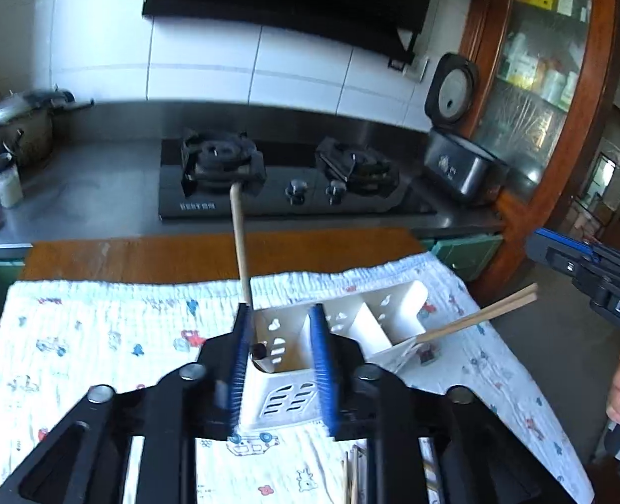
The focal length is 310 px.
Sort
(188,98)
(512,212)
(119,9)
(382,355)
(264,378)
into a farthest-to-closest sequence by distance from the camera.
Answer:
(512,212) → (188,98) → (119,9) → (382,355) → (264,378)

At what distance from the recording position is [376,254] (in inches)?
23.52

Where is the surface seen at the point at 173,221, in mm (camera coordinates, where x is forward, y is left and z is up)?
(542, 258, 56)

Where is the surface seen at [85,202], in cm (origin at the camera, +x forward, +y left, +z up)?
(50.8, 46.3, 9.8)

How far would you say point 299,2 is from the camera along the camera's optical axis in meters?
0.68

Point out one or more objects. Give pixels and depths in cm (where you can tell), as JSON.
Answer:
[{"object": "white utensil caddy", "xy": [293, 405], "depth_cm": 26.0}, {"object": "wooden-handled utensil", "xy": [239, 248]}, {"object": "printed cloth", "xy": [103, 337], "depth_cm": 30.9}]

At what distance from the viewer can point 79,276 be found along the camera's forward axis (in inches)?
14.27

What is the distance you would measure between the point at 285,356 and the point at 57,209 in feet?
1.81

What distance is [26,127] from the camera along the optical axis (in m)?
0.47

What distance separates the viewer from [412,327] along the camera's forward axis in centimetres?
32.3

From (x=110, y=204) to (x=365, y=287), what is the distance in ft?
1.71

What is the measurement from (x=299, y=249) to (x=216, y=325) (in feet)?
0.75

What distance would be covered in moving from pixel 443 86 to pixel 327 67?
1.391 ft

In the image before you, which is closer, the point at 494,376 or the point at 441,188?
the point at 494,376

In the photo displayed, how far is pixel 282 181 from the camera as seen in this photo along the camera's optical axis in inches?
30.41

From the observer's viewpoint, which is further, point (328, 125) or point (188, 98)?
point (328, 125)

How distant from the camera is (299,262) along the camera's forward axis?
0.52m

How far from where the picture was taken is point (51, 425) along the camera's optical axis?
0.20 metres
